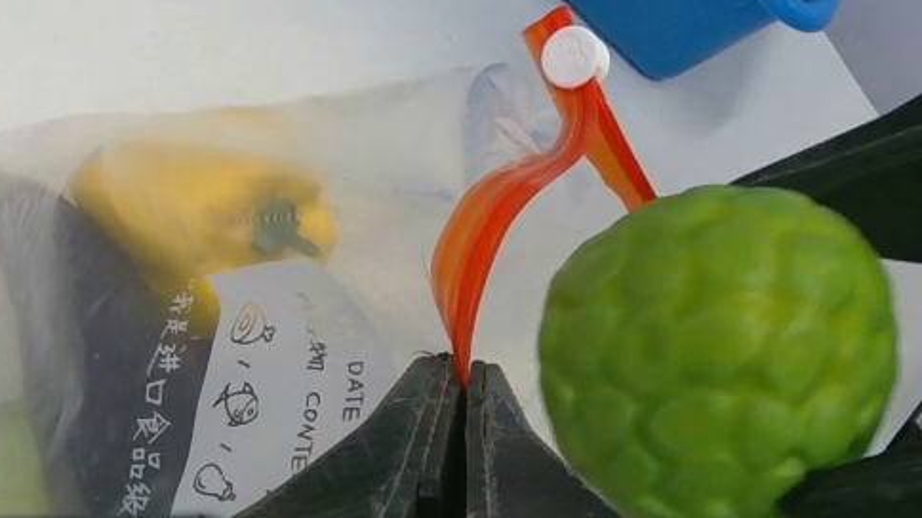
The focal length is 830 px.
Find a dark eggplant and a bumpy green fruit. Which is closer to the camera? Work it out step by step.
Dark eggplant: pixel (63, 332), depth ≈ 29.7 cm
Bumpy green fruit: pixel (717, 357), depth ≈ 14.4 cm
Comparison: 14.4 < 29.7
Answer: bumpy green fruit
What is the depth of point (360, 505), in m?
0.08
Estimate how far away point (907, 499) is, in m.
0.14
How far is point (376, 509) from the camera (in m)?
0.08
